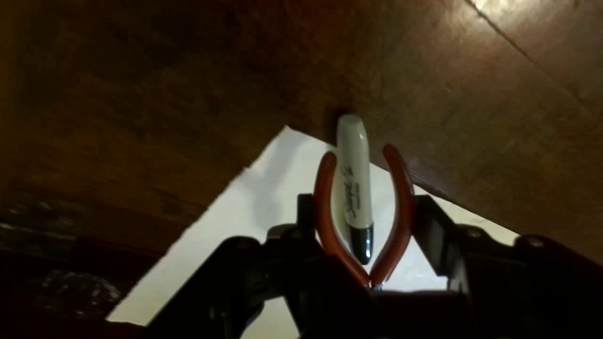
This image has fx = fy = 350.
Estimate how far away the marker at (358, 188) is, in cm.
21.5
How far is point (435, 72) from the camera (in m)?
0.192
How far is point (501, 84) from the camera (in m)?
0.203
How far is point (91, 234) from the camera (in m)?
0.238
